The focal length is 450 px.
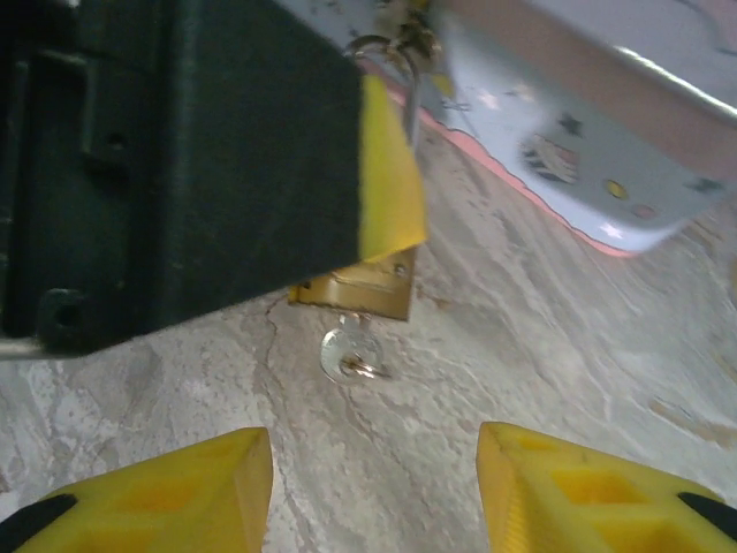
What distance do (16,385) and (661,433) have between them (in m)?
0.22

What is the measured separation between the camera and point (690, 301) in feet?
0.43

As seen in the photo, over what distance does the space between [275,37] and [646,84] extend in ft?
0.22

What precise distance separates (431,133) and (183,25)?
0.11m

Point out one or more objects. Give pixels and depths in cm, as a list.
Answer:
- marble table (553,380): 13.3 cm
- key (346,353): 14.5 cm

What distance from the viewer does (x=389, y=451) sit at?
13.6 cm

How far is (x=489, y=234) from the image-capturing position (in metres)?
0.15

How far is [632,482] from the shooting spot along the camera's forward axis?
0.07 m

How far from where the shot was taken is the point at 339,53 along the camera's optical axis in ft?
0.25

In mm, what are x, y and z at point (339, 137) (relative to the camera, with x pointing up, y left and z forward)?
(23, 5, 75)

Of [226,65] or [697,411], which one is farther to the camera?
[697,411]

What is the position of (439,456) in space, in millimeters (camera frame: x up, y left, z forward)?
(-54, -21, 133)

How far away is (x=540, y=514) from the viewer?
61 mm

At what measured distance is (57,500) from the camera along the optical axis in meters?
0.06

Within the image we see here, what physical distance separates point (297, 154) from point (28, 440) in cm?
16.1

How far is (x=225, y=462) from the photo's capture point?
0.245ft

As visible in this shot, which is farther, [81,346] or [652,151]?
[652,151]

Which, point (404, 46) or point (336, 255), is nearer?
point (336, 255)
